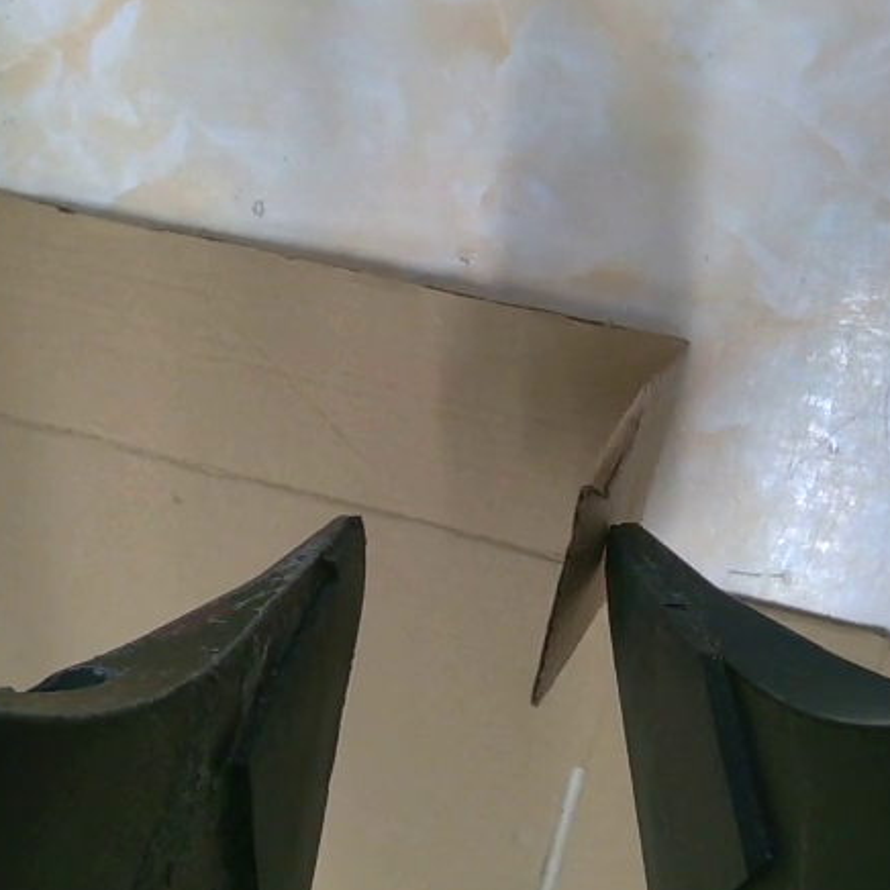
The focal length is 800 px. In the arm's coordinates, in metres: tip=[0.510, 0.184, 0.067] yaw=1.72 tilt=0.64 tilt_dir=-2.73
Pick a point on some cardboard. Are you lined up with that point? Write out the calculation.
Cardboard: at (103, 415)
Spot straight below the gripper: (514, 473)
Error right in the picture ~ -0.110 m
Error up in the picture ~ 0.008 m
Picture right, in the arm's axes = (cos(yaw), sin(yaw)) = (cos(1.72), sin(1.72)) = (-0.149, 0.989)
Picture up, in the arm's axes = (-sin(yaw), cos(yaw)) = (-0.989, -0.149)
Move = error right * picture right + error up * picture up = -0.110 * (-0.149, 0.989) + 0.008 * (-0.989, -0.149) = (0.008, -0.110) m
Target = tip + move = (0.510, 0.184) + (0.008, -0.110) = (0.518, 0.074) m
Length of the move = sqrt(0.008**2 + (-0.110)**2) = 0.110 m
Lined up (within 0.02 m)? 0.110 >= 0.02, so no
